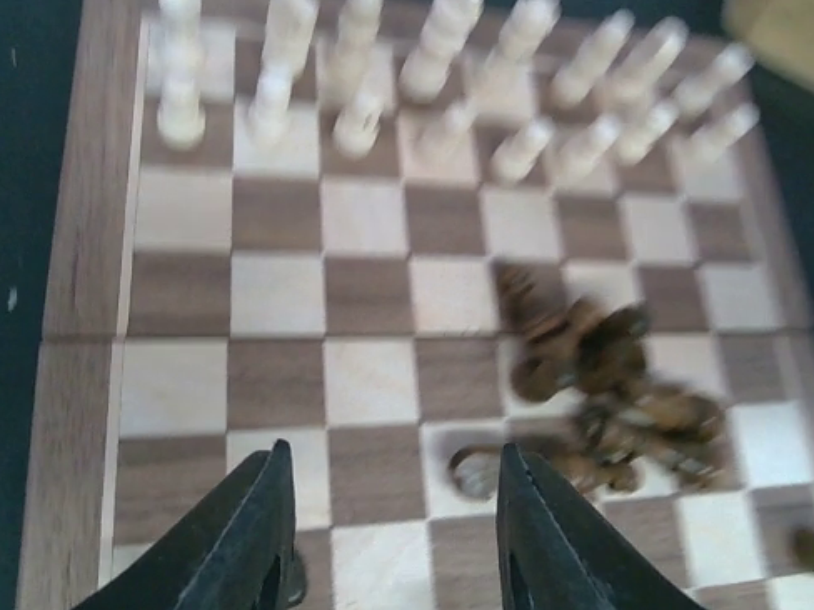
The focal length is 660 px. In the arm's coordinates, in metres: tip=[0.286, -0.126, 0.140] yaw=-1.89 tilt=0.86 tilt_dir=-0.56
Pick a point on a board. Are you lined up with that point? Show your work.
Board: at (249, 297)
Where the gripper would land if lowered straight down: (301, 505)
Offset right in the image: about -0.021 m
Offset up in the image: about 0.063 m
Image right, in the arm's axes = (cos(yaw), sin(yaw)) = (cos(-1.89), sin(-1.89)) = (-0.314, -0.949)
Image up, in the arm's axes = (-sin(yaw), cos(yaw)) = (0.949, -0.314)
Move = offset right * image right + offset up * image up = -0.021 * (-0.314, -0.949) + 0.063 * (0.949, -0.314) = (0.066, 0.000) m
Target = tip + move = (0.286, -0.126) + (0.066, 0.000) = (0.352, -0.126) m
Distance to move = sqrt(0.066^2 + 0.000^2) = 0.066 m
Lined up (within 0.02 m)? 0.066 >= 0.02, so no
